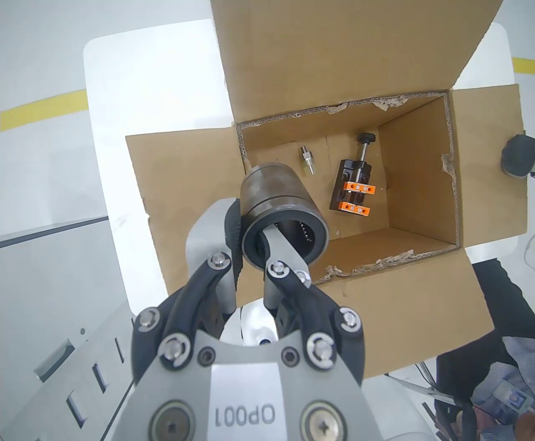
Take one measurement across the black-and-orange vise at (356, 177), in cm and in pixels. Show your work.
Physical span ≈ 15.6 cm
Endpoints: (348, 212), (368, 133)
Span in the image = √((368 - 348)² + (212 - 133)²) = 81 px
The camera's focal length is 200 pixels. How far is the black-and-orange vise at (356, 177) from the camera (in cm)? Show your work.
Distance = focal length · physical span / span in the image = 200 · 15.6 / 81 = 38.5 cm
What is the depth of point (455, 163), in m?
0.270
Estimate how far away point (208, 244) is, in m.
0.099
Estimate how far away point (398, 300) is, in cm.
25.9
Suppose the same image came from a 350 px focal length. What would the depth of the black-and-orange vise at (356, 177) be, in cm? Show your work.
Distance = focal length · physical span / span in the image = 350 · 15.6 / 81 = 67.4 cm
